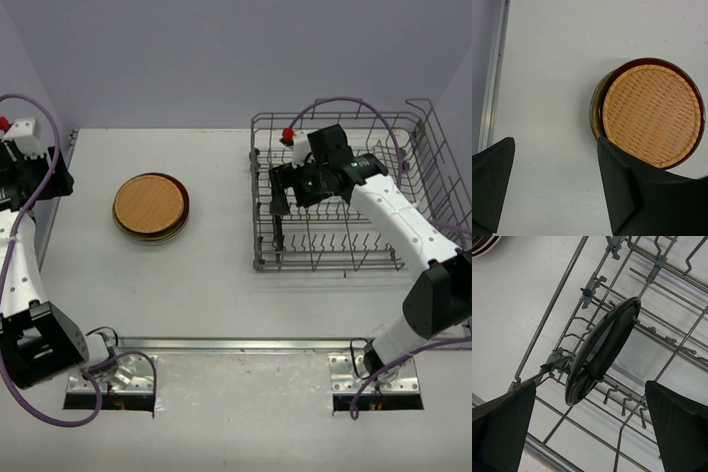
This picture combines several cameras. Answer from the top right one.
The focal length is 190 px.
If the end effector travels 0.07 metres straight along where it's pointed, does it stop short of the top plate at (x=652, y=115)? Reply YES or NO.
YES
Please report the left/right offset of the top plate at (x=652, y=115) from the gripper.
0.162 metres to the right
